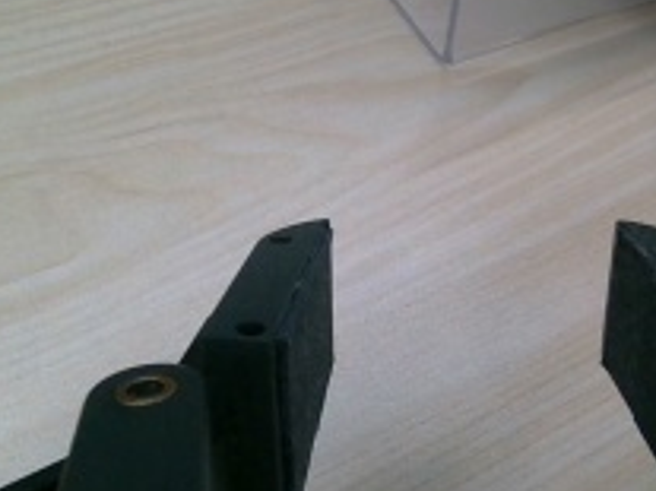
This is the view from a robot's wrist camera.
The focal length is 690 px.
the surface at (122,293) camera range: 16 cm
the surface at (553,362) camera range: 15 cm
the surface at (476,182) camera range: 18 cm
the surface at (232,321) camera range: 8 cm
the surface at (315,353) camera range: 10 cm
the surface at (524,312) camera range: 15 cm
